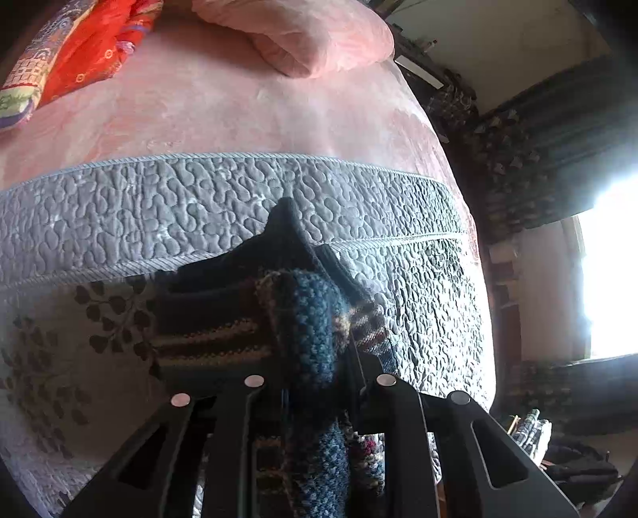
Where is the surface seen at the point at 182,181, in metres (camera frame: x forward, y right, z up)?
(0.267, -0.178, 0.115)

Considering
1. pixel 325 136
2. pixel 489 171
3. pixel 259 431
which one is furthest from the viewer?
pixel 489 171

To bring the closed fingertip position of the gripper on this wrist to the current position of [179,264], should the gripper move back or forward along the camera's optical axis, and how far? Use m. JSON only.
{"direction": "forward", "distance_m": 0.121}

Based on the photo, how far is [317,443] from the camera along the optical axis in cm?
7.4

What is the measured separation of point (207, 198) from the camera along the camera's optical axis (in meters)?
0.28

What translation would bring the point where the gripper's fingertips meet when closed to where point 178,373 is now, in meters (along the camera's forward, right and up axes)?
(0.073, -0.143, -0.071)

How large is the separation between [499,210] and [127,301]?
7.882 ft

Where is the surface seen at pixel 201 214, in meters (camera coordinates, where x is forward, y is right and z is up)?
(0.276, -0.146, 0.070)

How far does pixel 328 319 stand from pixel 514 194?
2310mm

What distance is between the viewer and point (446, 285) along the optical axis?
498 mm

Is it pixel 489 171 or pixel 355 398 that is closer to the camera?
pixel 355 398

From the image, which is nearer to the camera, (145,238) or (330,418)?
(330,418)

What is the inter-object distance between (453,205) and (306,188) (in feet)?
1.58

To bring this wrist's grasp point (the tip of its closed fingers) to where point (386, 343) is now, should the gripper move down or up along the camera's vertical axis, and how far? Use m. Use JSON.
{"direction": "down", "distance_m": 0.070}

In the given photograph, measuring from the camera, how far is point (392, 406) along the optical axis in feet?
0.21

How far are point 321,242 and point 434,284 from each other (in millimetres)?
273

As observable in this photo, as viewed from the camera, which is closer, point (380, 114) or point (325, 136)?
point (325, 136)

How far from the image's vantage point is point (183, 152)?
0.27m

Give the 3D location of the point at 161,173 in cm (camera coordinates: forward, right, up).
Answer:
(25.3, -20.6, 12.6)

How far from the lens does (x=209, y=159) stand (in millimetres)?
291

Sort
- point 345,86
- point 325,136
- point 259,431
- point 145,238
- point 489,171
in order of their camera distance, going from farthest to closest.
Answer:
point 489,171, point 345,86, point 325,136, point 145,238, point 259,431

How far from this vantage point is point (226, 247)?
28.5cm

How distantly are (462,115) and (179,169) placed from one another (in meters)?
2.26

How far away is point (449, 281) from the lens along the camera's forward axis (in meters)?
0.51

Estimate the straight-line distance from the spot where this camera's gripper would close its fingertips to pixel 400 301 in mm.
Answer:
312

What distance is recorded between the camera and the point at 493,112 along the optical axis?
4.731 ft

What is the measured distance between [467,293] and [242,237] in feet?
1.84
